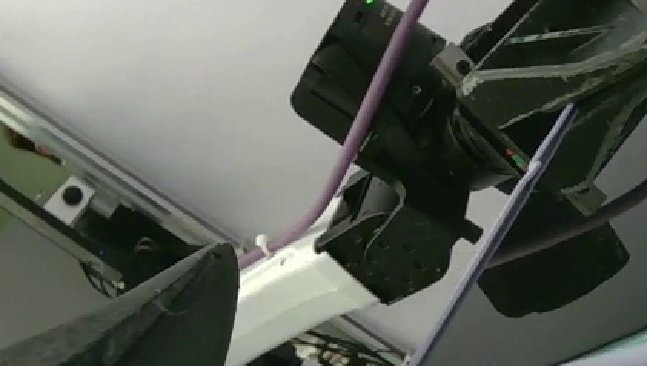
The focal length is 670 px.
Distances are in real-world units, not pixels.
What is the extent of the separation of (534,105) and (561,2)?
5.4 cm

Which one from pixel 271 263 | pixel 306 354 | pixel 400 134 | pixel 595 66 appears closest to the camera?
pixel 595 66

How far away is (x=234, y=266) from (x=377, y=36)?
18.0 cm

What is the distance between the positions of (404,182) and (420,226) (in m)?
0.025

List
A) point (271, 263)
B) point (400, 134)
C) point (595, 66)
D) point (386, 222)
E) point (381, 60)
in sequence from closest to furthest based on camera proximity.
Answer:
point (595, 66) → point (381, 60) → point (400, 134) → point (386, 222) → point (271, 263)

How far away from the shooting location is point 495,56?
223 mm

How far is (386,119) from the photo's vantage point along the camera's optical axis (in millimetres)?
314

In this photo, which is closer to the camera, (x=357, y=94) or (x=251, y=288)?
(x=357, y=94)

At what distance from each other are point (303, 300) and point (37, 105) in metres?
0.551

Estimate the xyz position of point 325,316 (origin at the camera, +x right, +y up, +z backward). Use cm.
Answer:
(0.2, -8.1, -41.0)

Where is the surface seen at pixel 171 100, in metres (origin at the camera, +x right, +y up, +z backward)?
(-0.169, 0.094, -0.777)

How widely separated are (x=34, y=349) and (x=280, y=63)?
2.119 feet

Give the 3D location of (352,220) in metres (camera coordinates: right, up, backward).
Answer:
(0.017, -0.021, -0.366)

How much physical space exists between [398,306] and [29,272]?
72.29 inches

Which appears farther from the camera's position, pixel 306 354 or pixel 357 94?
pixel 306 354

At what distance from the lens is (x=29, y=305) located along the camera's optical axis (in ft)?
7.493

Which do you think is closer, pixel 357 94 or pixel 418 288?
pixel 357 94

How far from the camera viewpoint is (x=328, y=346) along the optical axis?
0.882m

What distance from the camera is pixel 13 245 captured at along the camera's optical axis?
93.84 inches

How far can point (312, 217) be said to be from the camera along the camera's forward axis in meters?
0.405

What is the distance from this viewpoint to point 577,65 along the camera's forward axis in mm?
180

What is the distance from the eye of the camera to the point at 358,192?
1.263 ft

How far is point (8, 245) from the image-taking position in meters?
2.378
